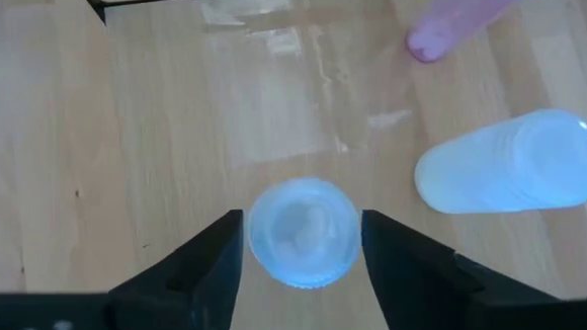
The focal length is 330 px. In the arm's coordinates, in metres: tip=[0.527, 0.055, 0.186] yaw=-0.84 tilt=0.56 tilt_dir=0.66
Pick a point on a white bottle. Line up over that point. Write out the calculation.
White bottle: pixel (516, 167)
Where the gripper would land: (288, 227)
Error right in the picture ≈ 0.067 m
Error up in the picture ≈ 0.018 m
Picture right, in the arm's axes = (cos(yaw), sin(yaw)) = (cos(-0.84), sin(-0.84)) = (0.667, -0.745)
Picture up, in the arm's axes = (-sin(yaw), cos(yaw)) = (0.745, 0.667)
Move = error right * picture right + error up * picture up = 0.067 * (0.667, -0.745) + 0.018 * (0.745, 0.667) = (0.058, -0.038) m
Target = tip + move = (0.527, 0.055) + (0.058, -0.038) = (0.585, 0.017) m
Length of the move = sqrt(0.058^2 + (-0.038)^2) = 0.069 m
Already lined up (within 0.02 m)? 0.069 >= 0.02, so no
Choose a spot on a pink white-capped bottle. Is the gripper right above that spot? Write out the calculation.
Pink white-capped bottle: pixel (467, 7)
Where the gripper would land: (288, 227)
Error right in the picture ≈ 0.068 m
Error up in the picture ≈ 0.085 m
Picture right, in the arm's axes = (cos(yaw), sin(yaw)) = (cos(-0.84), sin(-0.84)) = (0.667, -0.745)
Picture up, in the arm's axes = (-sin(yaw), cos(yaw)) = (0.745, 0.667)
Move = error right * picture right + error up * picture up = 0.068 * (0.667, -0.745) + 0.085 * (0.745, 0.667) = (0.109, 0.006) m
Target = tip + move = (0.527, 0.055) + (0.109, 0.006) = (0.636, 0.061) m
Length of the move = sqrt(0.109^2 + 0.006^2) = 0.109 m
Lined up (within 0.02 m)? 0.109 >= 0.02, so no
